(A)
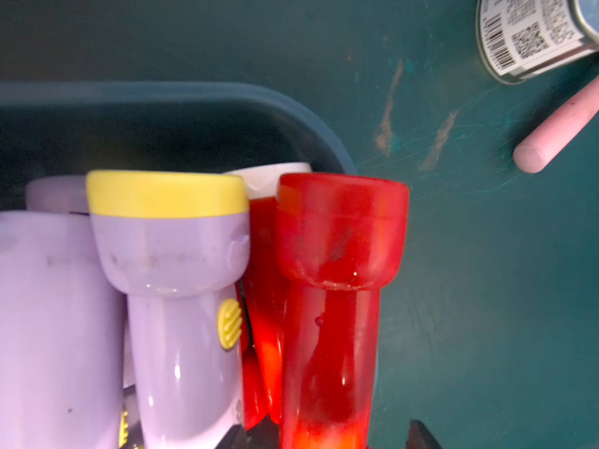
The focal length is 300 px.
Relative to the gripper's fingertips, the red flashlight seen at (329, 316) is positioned 0.1 cm to the right, 2.6 cm up and 1.7 cm forward.
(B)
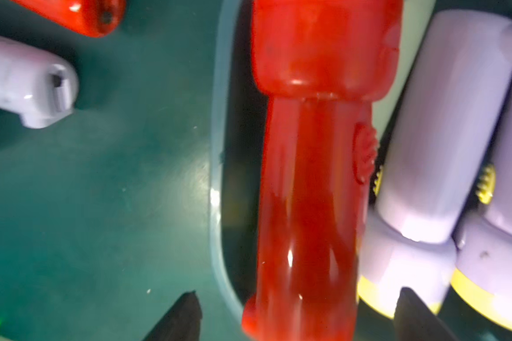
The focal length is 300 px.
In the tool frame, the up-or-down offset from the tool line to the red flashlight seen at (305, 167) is 4.5 cm up.
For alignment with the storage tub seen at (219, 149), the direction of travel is left.
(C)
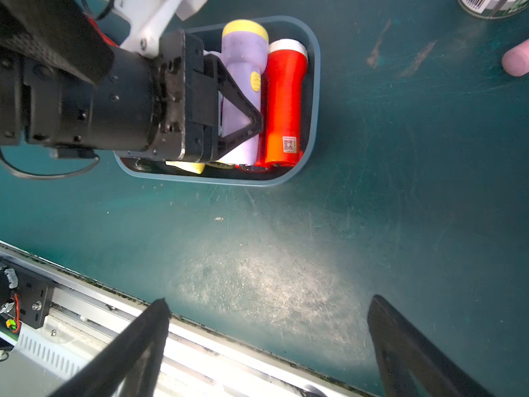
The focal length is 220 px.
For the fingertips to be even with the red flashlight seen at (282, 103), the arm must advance 17.8 cm.
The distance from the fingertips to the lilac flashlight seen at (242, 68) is 19.8 cm.
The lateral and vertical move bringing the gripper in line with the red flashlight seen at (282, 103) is 2.0 cm to the right and 5.9 cm up.
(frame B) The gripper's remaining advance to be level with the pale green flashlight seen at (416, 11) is 5.9 cm.
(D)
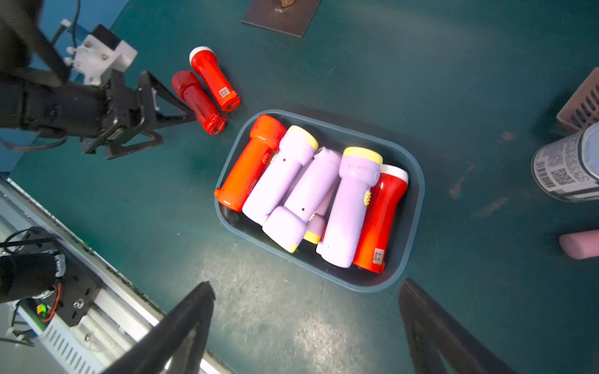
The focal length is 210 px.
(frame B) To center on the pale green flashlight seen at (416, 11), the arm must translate right.
